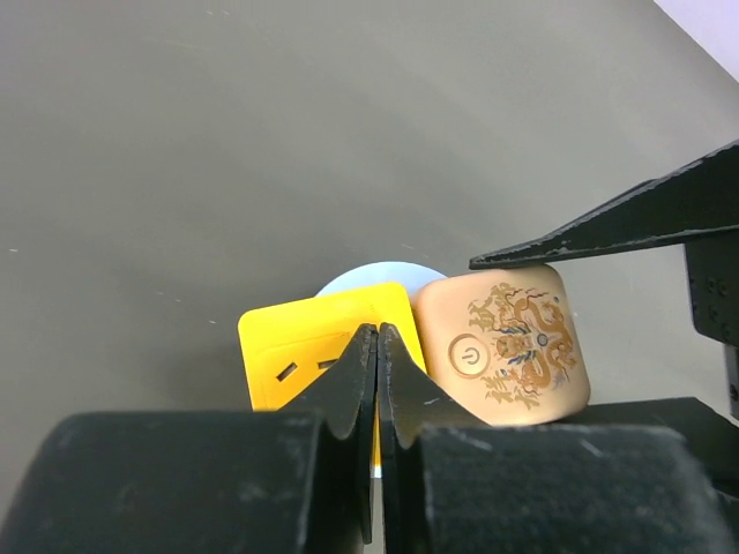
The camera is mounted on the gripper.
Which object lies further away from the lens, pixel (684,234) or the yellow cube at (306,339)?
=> the yellow cube at (306,339)
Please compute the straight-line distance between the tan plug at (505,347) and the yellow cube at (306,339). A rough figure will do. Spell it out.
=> sixty-six millimetres
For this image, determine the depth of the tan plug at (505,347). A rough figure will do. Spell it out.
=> one hundred fifty-one millimetres
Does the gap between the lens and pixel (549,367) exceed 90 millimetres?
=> yes
